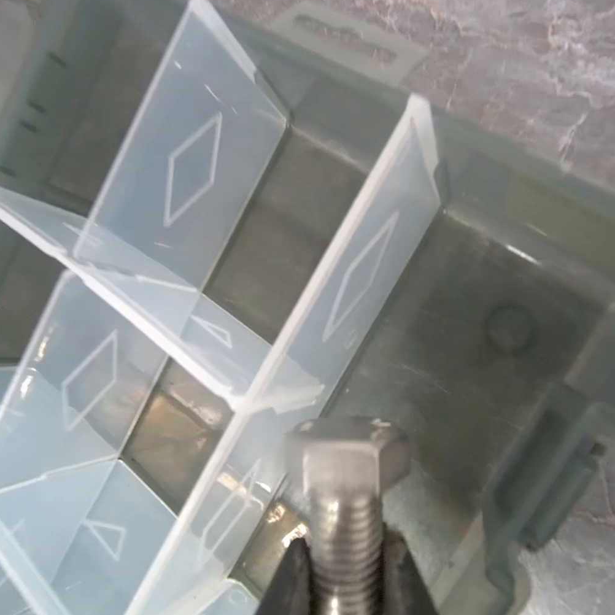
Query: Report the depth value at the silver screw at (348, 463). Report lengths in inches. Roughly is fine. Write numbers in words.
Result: three inches
